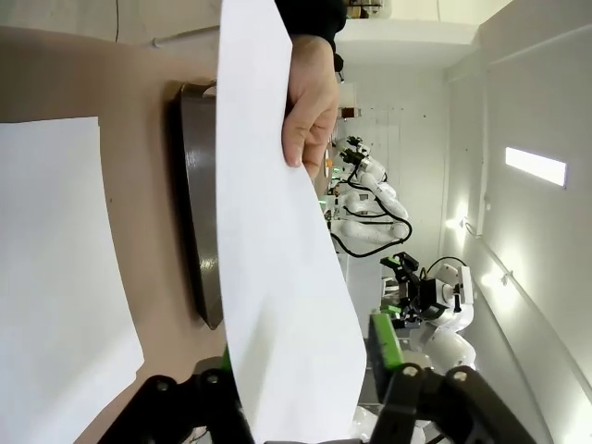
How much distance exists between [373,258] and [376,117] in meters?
3.160

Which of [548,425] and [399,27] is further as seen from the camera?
[399,27]

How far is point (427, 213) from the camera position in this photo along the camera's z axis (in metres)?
4.878

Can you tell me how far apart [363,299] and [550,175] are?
194.1 cm

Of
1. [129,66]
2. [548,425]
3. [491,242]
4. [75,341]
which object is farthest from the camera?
[491,242]

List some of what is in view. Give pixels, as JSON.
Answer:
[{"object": "sheet", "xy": [277, 277]}]

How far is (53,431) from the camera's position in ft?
0.692

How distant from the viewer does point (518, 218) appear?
2849 mm

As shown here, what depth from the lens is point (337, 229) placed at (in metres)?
2.316

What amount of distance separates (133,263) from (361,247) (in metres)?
2.046

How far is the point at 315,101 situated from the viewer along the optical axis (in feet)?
0.762

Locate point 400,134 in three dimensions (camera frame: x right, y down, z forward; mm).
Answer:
(1492, -1581, 4719)

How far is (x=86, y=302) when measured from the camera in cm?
28.4

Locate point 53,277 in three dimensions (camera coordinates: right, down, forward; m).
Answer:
(-0.224, 0.035, 0.242)

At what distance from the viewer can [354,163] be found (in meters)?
2.432

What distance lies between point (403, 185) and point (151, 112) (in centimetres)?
487.3

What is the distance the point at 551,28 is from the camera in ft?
6.036

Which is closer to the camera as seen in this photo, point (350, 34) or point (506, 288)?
point (506, 288)
